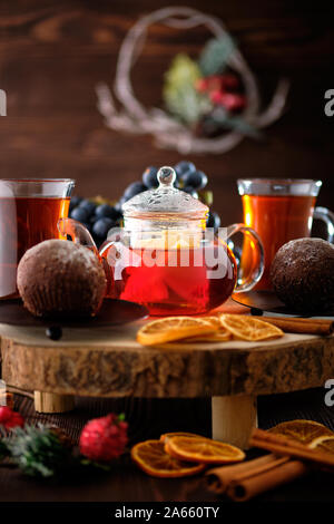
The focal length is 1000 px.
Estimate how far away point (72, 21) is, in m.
1.97
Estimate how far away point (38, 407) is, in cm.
91.5
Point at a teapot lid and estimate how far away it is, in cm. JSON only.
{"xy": [165, 201], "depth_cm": 86.7}
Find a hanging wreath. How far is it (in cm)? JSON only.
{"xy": [190, 91], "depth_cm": 195.1}
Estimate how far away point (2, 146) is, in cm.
203.0
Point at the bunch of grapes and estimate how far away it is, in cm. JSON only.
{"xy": [114, 213], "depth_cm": 112.0}
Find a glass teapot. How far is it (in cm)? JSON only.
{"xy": [172, 252], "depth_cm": 82.9}
